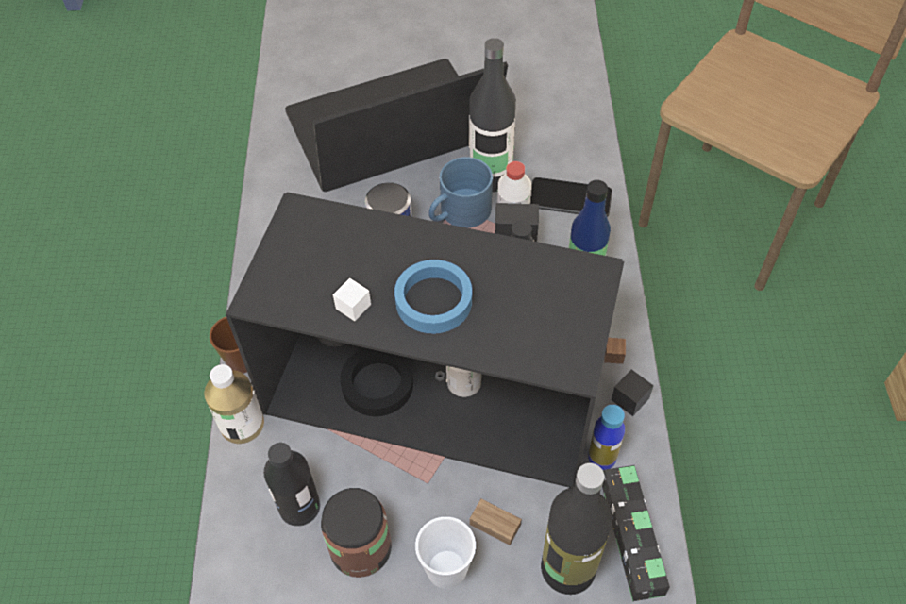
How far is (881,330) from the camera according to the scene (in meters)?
2.64

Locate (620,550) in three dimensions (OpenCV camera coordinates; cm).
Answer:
(23.1, 34.2, 133.0)

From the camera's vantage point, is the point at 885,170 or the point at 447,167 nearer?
the point at 447,167

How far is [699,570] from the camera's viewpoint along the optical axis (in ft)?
7.44

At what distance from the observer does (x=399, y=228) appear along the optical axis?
132.0cm

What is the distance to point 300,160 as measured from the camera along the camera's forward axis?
1.76m

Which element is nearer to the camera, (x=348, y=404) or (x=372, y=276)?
(x=372, y=276)

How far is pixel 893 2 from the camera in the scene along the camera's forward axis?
2.32 metres

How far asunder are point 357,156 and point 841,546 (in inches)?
59.48

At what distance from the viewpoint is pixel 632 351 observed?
59.96 inches

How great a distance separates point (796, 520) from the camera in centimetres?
233.5

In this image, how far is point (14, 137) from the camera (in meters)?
3.11

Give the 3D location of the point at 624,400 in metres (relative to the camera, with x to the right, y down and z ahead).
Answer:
(0.256, 0.148, 1.446)

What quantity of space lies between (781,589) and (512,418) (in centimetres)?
114.6

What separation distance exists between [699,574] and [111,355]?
5.343 feet

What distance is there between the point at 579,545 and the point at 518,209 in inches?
24.15

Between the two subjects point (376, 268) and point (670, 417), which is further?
point (670, 417)
